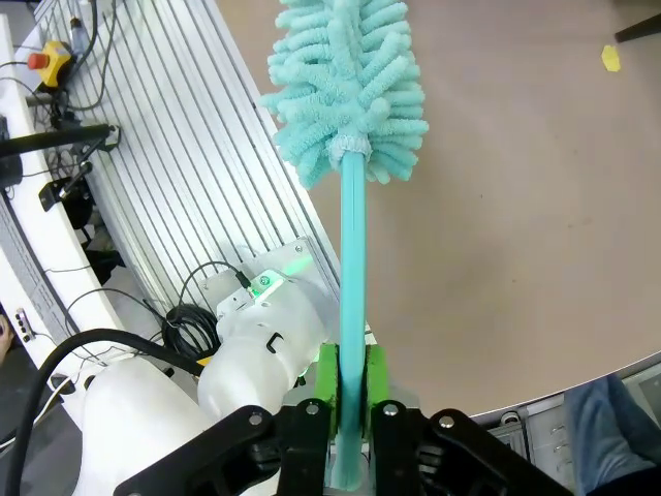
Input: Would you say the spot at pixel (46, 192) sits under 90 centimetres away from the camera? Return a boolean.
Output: true
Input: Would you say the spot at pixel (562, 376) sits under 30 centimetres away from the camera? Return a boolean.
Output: false
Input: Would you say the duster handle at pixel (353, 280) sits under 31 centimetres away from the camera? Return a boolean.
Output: true
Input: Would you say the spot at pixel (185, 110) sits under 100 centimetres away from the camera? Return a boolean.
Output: true
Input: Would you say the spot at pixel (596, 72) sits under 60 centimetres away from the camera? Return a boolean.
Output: true
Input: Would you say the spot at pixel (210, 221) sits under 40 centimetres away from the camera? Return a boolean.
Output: false
